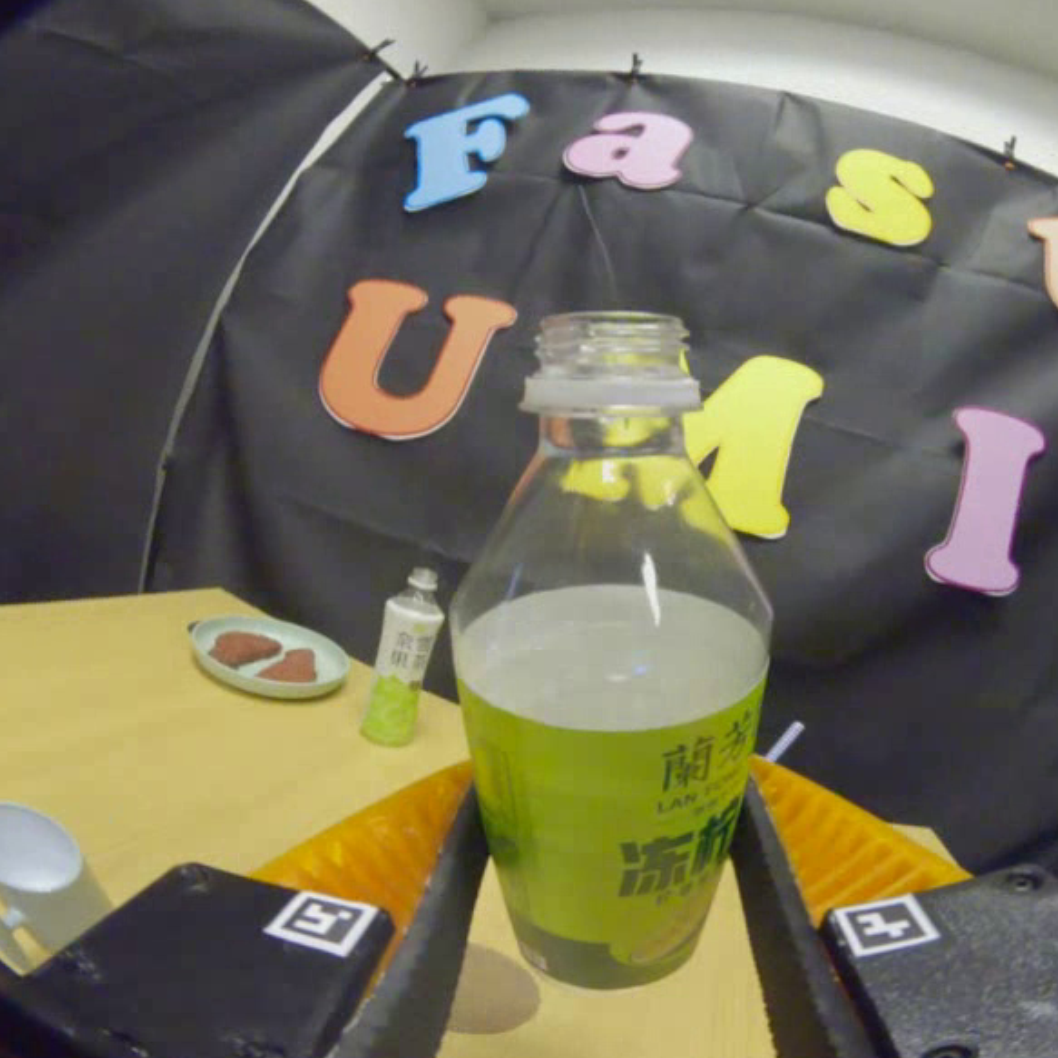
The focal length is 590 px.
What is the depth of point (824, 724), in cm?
70.3
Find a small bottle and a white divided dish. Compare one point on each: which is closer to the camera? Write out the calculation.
Small bottle: at (607, 612), depth ≈ 9.7 cm
White divided dish: at (204, 630), depth ≈ 59.4 cm
Depths: 9.7 < 59.4
Answer: small bottle
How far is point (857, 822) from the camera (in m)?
0.104
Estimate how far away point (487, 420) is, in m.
0.799
